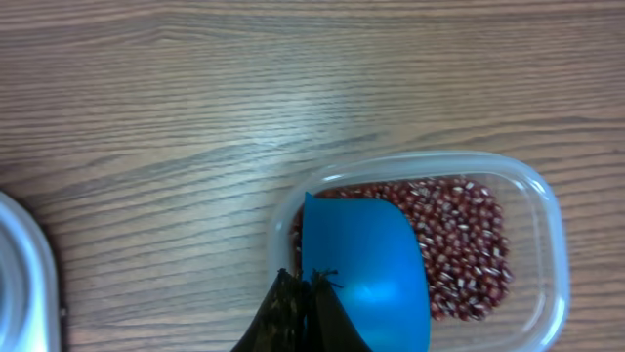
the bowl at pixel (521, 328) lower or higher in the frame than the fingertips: lower
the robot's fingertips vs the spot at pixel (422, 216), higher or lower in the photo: lower
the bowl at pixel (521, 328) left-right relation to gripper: right
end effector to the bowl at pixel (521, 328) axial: 4 inches
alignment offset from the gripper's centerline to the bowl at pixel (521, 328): 6 inches to the right, 5 inches down
